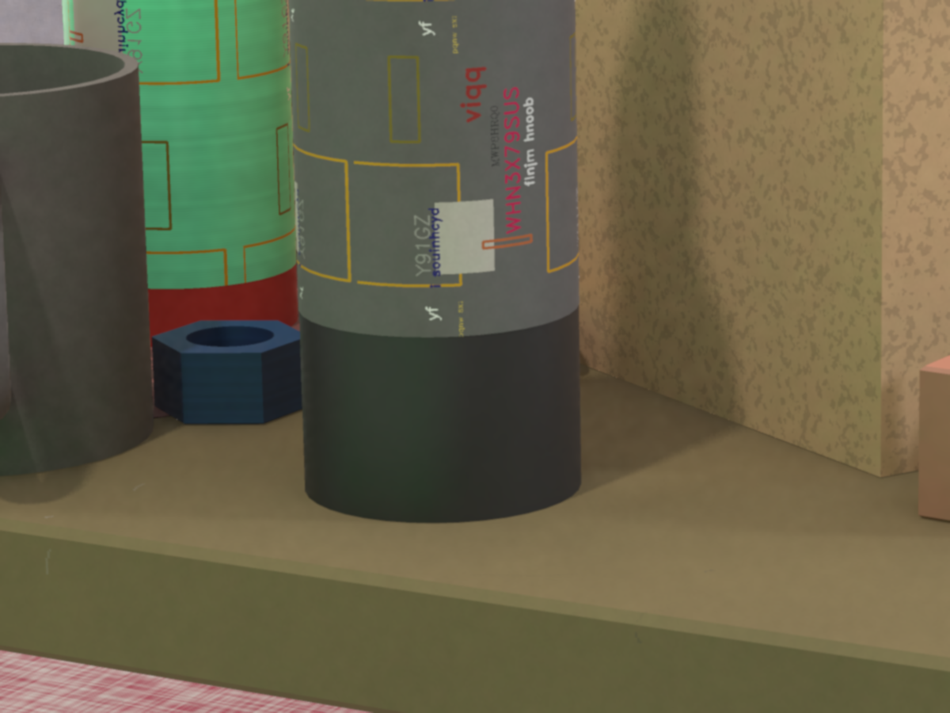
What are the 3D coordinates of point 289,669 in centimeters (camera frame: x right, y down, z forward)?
(-3.8, 6.4, 76.2)

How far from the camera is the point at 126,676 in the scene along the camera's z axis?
2917 millimetres

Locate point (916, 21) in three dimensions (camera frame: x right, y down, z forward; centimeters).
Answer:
(9.3, -7.1, 78.9)

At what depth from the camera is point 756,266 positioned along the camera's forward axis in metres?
0.84

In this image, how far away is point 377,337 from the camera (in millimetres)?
775

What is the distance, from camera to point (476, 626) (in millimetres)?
737

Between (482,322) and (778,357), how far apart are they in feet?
0.30

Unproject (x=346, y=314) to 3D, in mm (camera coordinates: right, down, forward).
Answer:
(-27, -9, 778)

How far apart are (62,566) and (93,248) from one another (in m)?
0.08

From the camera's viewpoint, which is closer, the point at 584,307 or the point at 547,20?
the point at 547,20

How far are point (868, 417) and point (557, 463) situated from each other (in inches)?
2.77

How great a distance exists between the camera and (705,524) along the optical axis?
777 mm

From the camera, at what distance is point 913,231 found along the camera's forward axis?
0.80 m

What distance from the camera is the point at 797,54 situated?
0.81m

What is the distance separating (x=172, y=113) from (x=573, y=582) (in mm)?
230

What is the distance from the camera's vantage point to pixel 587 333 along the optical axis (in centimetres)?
90.7

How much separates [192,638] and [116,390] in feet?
0.28

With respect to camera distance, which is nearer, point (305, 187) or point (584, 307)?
point (305, 187)

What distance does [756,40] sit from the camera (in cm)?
82.6

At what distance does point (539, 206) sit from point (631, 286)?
0.12m

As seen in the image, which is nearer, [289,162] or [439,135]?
[439,135]
